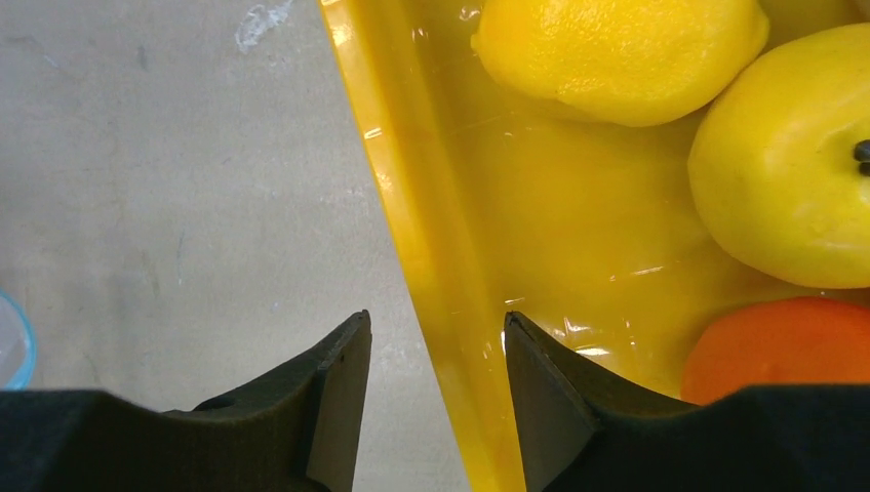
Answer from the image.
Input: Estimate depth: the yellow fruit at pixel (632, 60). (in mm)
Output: 125
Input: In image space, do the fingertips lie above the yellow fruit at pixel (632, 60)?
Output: No.
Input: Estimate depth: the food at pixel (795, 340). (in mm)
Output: 138
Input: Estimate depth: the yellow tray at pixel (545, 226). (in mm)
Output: 195
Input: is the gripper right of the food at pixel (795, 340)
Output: No.
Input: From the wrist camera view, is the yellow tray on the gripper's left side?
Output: No.
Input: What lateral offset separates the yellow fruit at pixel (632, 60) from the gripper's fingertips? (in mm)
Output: right 56
